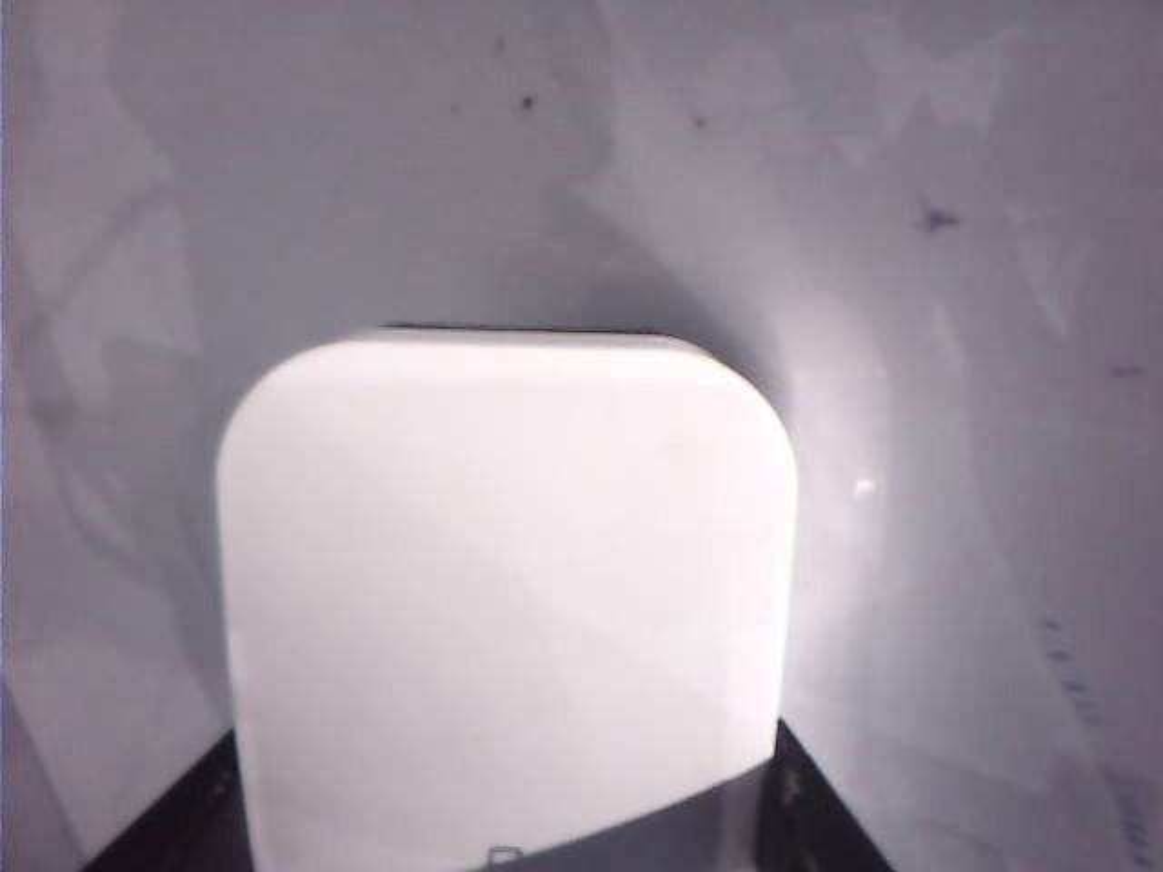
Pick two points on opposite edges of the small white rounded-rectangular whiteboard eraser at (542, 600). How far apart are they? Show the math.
Real size ≈ 6.1 cm
Edge pixels: (226, 600), (785, 600)
Apparent size = 785 − 226 = 559 px
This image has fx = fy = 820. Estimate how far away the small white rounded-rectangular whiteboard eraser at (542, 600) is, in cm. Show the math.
Distance = focal length × real size / apparent size = 820 × 6.1 / 559 = 8.9 cm
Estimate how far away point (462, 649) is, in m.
0.092
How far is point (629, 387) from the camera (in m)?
0.087
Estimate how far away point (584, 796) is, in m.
0.095
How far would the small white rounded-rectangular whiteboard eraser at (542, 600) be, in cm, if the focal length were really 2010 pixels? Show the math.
Distance = focal length × real size / apparent size = 2010 × 6.1 / 559 = 21.9 cm
